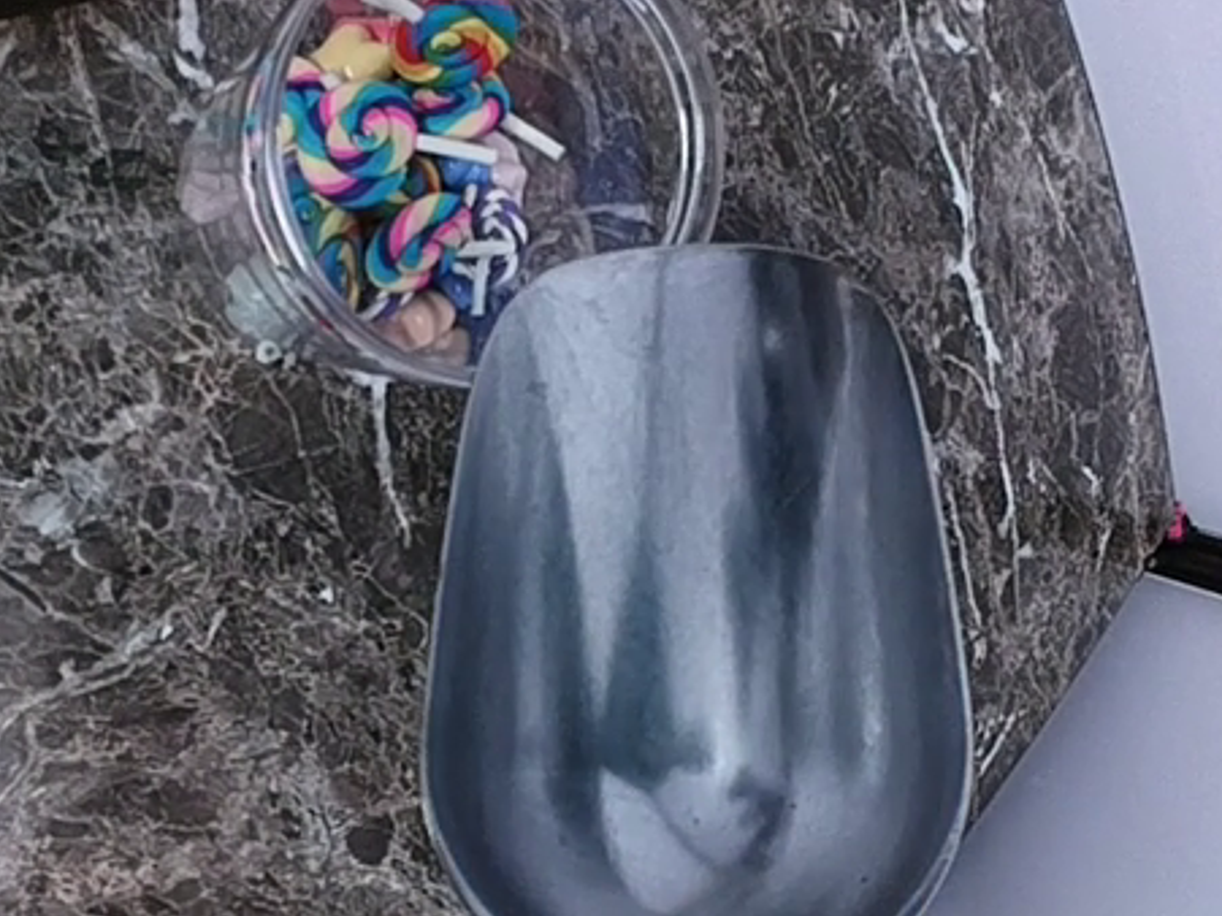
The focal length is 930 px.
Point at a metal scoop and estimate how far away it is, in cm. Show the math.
Location: (700, 695)
Opposite edges: (426, 737), (968, 737)
Size in pixels = 968 - 426 = 542 px
True size ≈ 5.7 cm
Distance from the camera = focal length * true size / size in pixels = 930 * 5.7 / 542 = 9.8 cm
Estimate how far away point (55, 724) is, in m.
0.195
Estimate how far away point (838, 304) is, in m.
0.116
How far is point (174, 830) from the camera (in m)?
0.222
